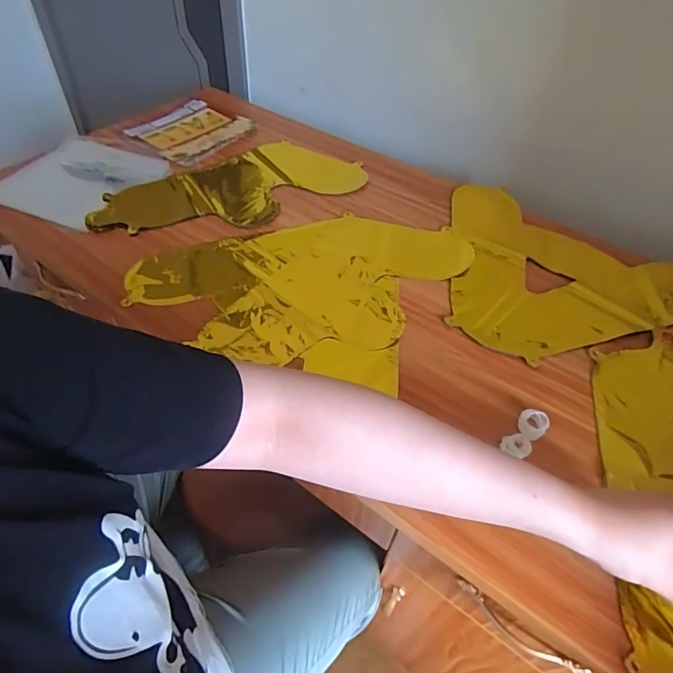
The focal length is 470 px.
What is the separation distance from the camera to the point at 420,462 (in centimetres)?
35.2

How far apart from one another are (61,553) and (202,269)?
1.481 ft

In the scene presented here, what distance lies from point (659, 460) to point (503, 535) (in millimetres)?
198

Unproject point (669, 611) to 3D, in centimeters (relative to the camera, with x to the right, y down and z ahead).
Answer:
(26.3, 21.7, 37.4)

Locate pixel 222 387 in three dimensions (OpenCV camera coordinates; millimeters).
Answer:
(-83, 37, 341)

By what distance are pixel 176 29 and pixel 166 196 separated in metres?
0.78

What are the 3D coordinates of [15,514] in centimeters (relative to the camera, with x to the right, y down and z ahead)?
(-15.8, 8.7, 22.7)

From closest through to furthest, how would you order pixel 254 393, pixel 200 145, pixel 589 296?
pixel 254 393 < pixel 589 296 < pixel 200 145

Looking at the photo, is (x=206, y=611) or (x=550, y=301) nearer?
(x=206, y=611)

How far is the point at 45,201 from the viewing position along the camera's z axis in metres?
0.72

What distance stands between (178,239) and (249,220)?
0.11 m

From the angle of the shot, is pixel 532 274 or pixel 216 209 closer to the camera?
pixel 532 274

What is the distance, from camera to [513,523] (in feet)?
1.18

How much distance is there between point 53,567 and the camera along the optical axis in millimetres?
245

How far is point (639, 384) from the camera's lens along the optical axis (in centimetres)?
54.5

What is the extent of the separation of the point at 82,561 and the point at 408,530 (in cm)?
27.7

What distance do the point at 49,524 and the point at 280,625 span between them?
0.38m

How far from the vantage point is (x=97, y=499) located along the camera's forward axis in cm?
29.6

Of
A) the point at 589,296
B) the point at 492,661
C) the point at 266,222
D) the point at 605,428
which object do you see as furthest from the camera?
the point at 266,222

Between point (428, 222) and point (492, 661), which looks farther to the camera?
point (428, 222)

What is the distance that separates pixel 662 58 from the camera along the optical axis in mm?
764

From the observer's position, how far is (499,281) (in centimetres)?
65.1

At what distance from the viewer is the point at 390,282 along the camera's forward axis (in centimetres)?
64.7
